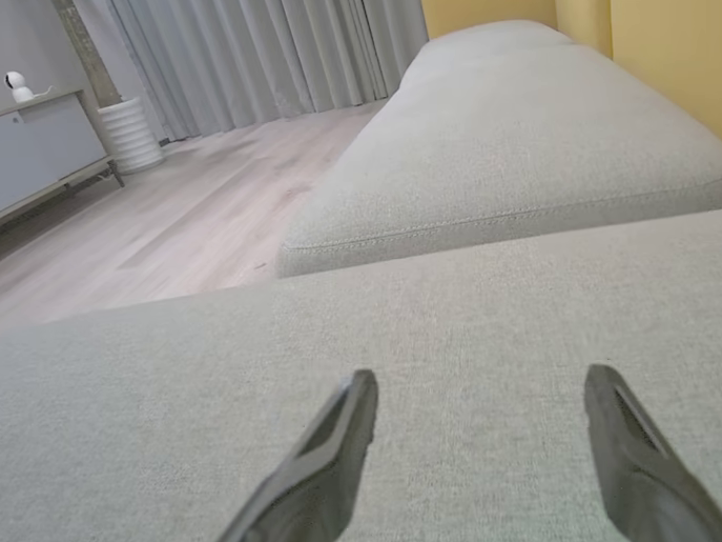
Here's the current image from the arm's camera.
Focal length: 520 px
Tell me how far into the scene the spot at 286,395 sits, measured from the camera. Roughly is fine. 26 cm.
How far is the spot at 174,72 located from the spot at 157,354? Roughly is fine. 390 cm.
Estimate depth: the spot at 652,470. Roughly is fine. 7 cm.
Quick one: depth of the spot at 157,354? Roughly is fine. 36 cm.
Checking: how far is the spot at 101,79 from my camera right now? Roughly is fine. 331 cm.
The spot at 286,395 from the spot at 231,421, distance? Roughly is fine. 3 cm.
